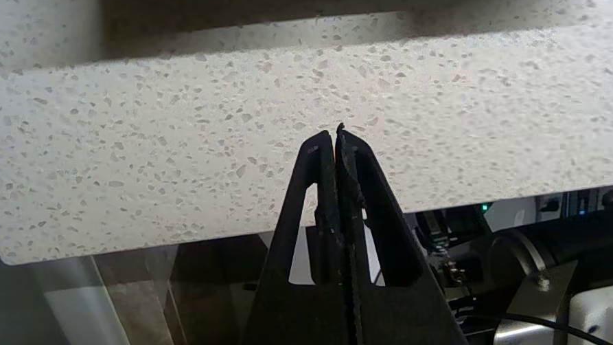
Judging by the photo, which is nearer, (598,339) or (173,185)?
(173,185)

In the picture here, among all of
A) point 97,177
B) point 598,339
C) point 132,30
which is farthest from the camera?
point 598,339

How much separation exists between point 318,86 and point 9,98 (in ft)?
0.479

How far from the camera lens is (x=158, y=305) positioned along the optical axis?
638 millimetres

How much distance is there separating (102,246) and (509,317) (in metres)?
0.309

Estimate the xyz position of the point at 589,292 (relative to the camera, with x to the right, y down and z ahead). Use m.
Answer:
(0.236, 0.100, 0.378)

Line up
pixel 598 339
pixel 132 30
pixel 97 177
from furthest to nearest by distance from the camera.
pixel 598 339 > pixel 97 177 > pixel 132 30

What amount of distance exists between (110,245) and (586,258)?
0.414 m

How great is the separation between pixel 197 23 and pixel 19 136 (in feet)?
0.344

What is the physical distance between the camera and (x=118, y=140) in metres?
0.223

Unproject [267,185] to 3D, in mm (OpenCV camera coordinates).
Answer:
(-22, 7, 247)

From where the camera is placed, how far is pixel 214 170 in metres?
0.239

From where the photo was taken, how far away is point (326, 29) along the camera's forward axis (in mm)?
211

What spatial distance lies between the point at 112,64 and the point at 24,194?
3.51 inches

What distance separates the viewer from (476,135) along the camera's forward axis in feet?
0.817

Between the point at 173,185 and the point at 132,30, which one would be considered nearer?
the point at 132,30

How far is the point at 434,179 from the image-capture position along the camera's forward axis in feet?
0.853

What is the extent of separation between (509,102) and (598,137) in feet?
0.211

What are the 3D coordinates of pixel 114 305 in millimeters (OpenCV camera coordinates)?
(-269, 186, 623)

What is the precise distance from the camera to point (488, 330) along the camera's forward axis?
360 millimetres

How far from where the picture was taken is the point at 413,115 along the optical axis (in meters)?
0.238

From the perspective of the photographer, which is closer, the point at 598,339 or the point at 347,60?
the point at 347,60

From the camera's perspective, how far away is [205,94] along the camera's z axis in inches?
8.57
